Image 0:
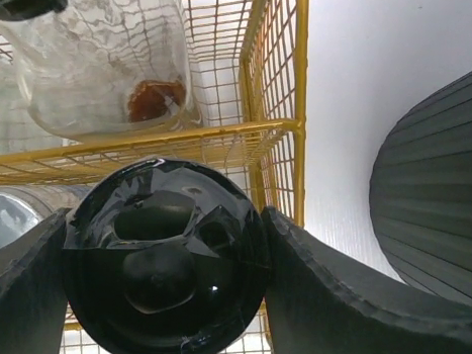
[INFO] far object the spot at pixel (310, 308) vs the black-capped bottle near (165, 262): black-capped bottle near (165, 262)
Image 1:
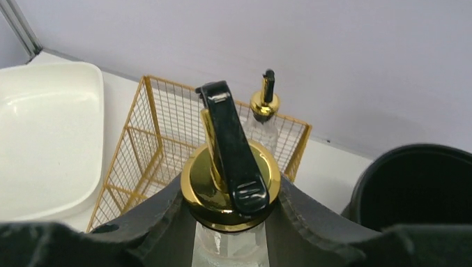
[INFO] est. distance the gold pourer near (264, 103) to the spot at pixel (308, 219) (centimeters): 27.8
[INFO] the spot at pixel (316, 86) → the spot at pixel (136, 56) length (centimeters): 42.3
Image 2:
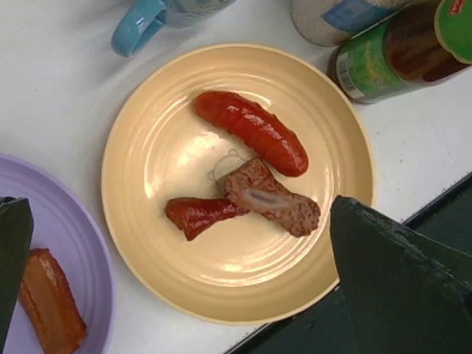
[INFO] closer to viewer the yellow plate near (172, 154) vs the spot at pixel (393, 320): spot at pixel (393, 320)
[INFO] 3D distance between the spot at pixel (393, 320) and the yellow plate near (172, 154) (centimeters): 28.6
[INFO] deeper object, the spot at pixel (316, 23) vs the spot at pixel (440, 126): spot at pixel (440, 126)
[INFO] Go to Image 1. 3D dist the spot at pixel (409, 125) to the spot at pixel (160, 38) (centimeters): 54.4
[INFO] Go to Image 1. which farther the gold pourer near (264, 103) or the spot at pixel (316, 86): spot at pixel (316, 86)
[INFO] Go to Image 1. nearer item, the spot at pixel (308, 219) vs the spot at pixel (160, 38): spot at pixel (308, 219)
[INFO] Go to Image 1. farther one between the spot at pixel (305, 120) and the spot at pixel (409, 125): spot at pixel (305, 120)
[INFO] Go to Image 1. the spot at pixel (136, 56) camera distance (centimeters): 71.5
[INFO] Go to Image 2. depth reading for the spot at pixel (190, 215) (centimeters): 36.4
